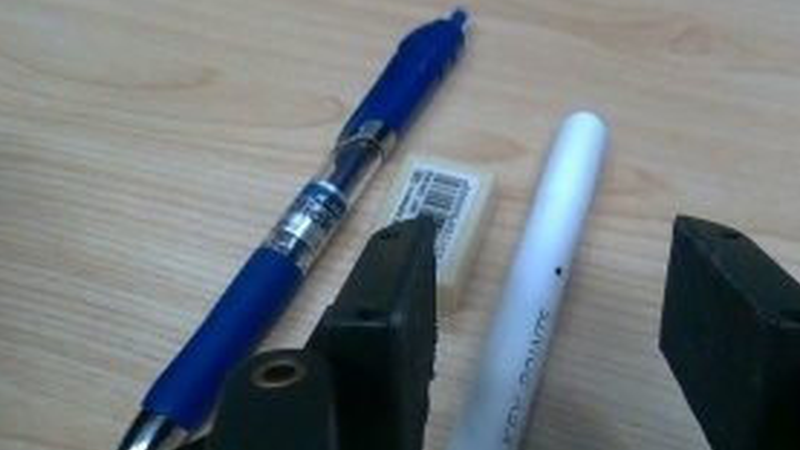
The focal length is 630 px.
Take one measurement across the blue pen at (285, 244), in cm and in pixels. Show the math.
Real size ≈ 1.1 cm
Edge pixels: (268, 232), (311, 262)
Size in the image = √((311 - 268)² + (262 - 232)²) = 52 px
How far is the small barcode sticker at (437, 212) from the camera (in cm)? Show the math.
Real size ≈ 1.5 cm
Edge pixels: (403, 198), (464, 224)
Size in the image = √((464 - 403)² + (224 - 198)²) = 66 px
Depth = focal length · real size / size in the image = 630 · 1.5 / 66 = 14.3 cm
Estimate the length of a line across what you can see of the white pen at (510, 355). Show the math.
Real size ≈ 1.2 cm
Edge pixels: (484, 346), (541, 366)
Size in the image = √((541 - 484)² + (366 - 346)²) = 60 px
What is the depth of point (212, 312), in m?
0.127
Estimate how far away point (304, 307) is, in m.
0.138
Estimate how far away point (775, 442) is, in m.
0.074
